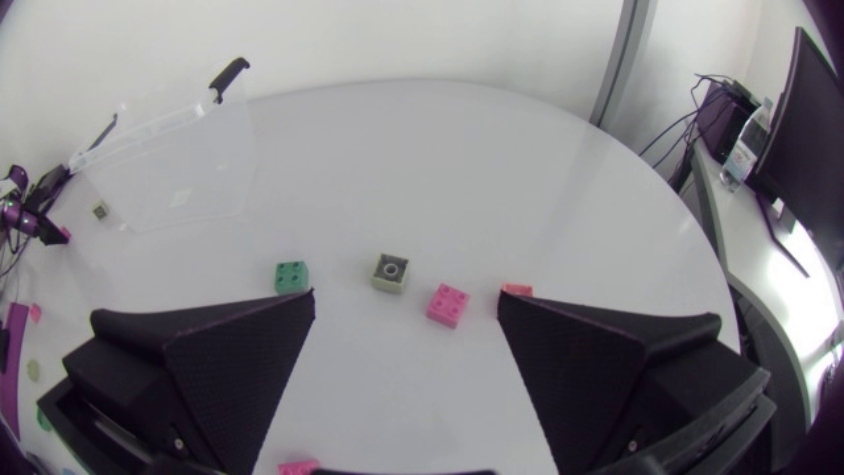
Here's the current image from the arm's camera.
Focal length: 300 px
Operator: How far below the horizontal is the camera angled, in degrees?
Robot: 52°
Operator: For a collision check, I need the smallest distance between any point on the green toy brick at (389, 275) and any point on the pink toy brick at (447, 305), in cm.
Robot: 2.9cm
